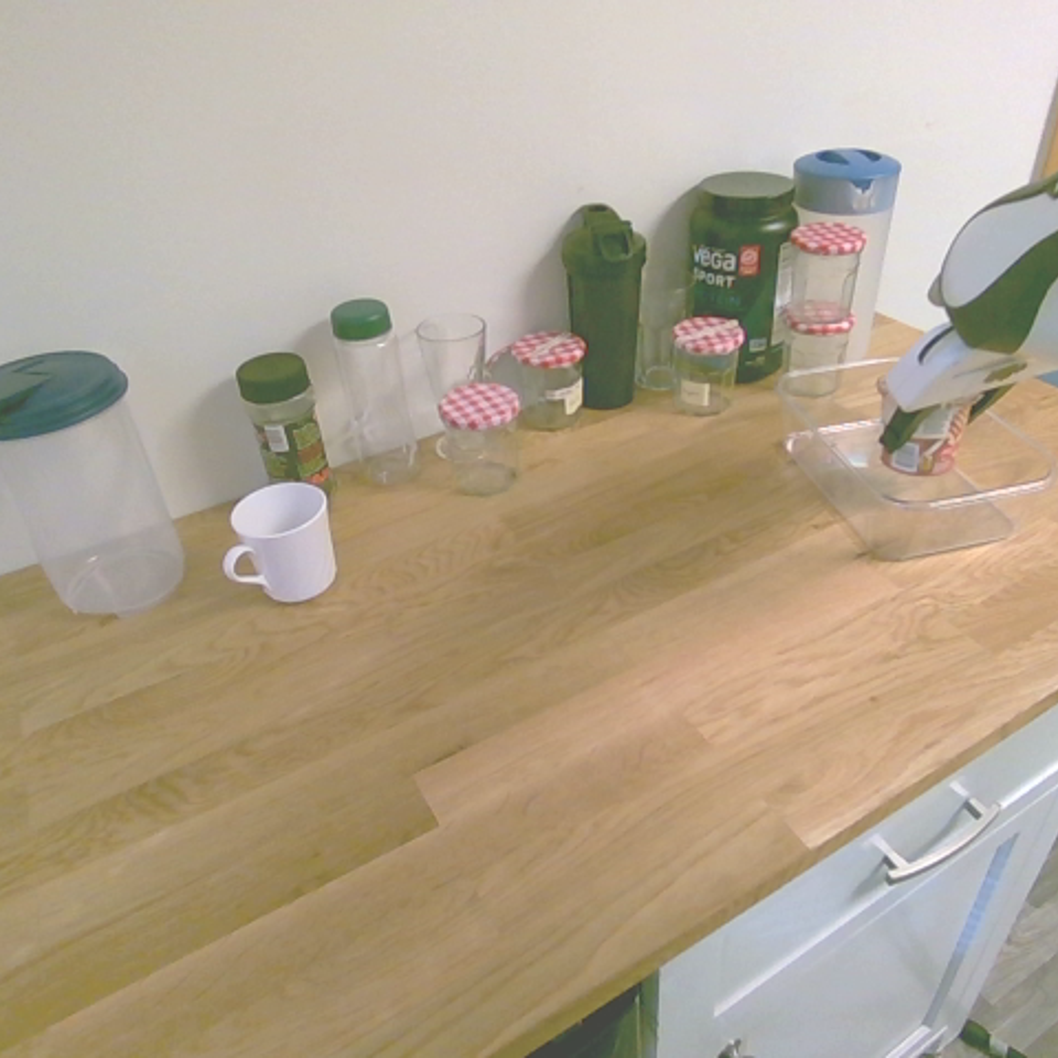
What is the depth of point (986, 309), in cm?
53.6
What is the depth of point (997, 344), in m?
0.552
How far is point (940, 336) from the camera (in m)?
0.658
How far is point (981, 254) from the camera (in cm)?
53.5
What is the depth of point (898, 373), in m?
0.708
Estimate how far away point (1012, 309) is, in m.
0.524
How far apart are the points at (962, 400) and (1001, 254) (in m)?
0.324
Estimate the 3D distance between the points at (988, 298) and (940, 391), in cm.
18.8
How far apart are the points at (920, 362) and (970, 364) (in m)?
0.045
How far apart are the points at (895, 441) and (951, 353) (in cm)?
15.6
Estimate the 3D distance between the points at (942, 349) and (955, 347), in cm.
0.9
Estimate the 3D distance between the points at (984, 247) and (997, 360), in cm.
20.1
